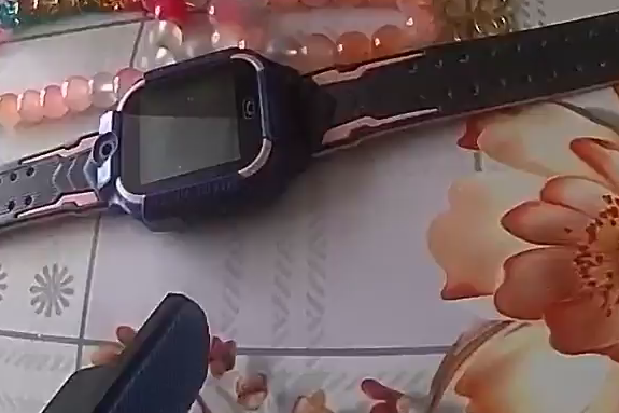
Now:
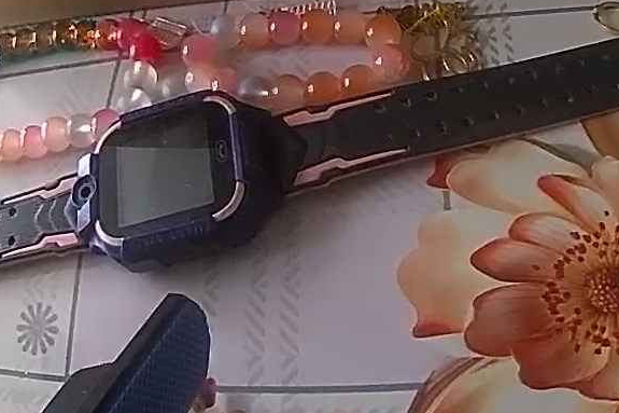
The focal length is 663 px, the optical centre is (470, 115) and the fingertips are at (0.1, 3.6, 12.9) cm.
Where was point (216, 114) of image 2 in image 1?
[244, 72]
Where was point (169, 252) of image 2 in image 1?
[193, 210]
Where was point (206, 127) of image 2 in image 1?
[234, 85]
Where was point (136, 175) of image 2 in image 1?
[159, 132]
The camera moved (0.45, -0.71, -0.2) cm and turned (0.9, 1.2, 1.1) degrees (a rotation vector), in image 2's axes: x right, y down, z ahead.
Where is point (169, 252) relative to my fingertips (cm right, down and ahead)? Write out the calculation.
In image 1: (193, 210)
Lens distortion: too large to triangulate
Depth ~ 14.6 cm
Right of the camera ~ -7.3 cm
Down from the camera ~ 3.3 cm
From the fingertips = (right, down, depth) - fingertips = (-7.3, 3.3, 14.6) - (0.1, 3.6, 12.9) = (-7.4, -0.3, 1.7) cm
Would closing now pinch that exact spot? no
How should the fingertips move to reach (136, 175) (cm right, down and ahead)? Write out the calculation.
In image 1: (159, 132)
Lens distortion: too large to triangulate
Depth ~ 15.1 cm
Right of the camera ~ -8.4 cm
Down from the camera ~ 1.5 cm
From the fingertips = (right, down, depth) - fingertips = (-8.4, 1.5, 15.1) - (0.1, 3.6, 12.9) = (-8.5, -2.1, 2.2) cm
Would closing now pinch that exact spot? no
